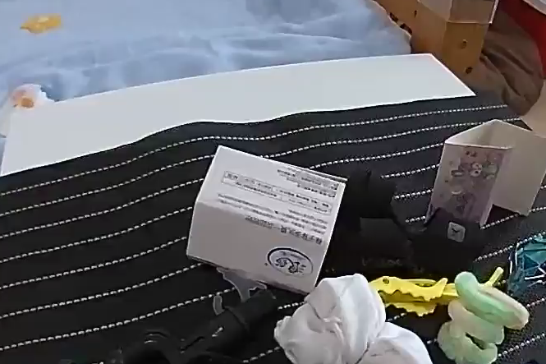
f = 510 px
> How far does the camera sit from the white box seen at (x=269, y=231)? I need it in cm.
23.1cm.
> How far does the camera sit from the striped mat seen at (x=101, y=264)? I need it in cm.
26.0cm.
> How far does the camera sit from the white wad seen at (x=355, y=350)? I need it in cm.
19.9cm.
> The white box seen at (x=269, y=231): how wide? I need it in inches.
2.5in.
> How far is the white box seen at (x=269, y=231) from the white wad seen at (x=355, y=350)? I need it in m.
0.068m.
